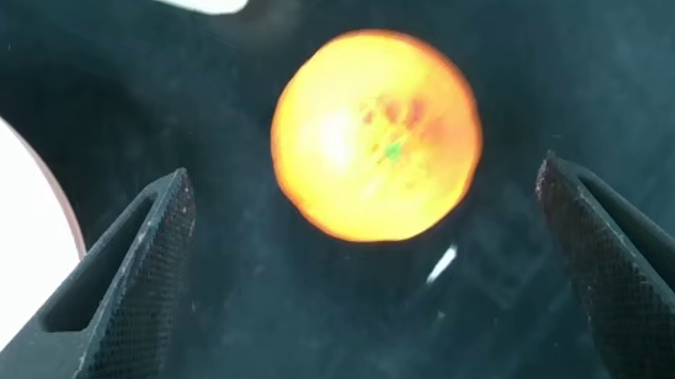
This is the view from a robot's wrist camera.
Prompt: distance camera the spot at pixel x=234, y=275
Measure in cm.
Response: 19.6 centimetres

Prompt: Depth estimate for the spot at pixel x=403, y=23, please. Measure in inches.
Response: 8.3 inches

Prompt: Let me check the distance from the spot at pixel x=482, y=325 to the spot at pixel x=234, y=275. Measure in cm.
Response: 12.2 centimetres

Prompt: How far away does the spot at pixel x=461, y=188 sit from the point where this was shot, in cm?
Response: 16.0 centimetres

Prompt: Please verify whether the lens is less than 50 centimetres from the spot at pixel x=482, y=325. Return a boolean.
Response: True

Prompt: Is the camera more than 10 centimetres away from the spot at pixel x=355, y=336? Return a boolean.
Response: True

